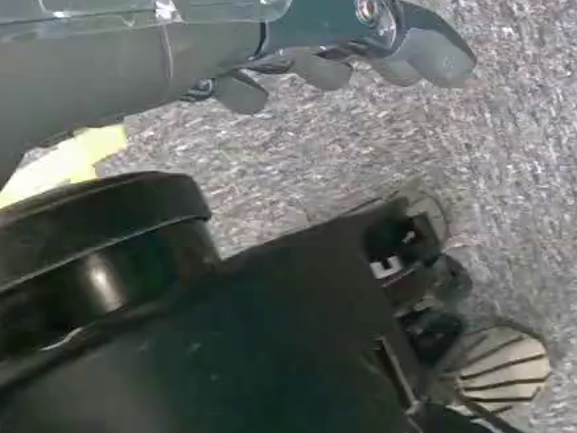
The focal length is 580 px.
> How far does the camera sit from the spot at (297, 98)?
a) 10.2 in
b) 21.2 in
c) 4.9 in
b)
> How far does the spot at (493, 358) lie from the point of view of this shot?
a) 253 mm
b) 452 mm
b)
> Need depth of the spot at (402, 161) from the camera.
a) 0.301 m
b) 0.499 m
b)
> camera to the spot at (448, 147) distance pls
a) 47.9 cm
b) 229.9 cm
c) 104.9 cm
a)
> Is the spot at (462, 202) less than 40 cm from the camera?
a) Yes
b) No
b)
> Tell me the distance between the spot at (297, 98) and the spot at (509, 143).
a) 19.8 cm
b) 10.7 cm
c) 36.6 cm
a)
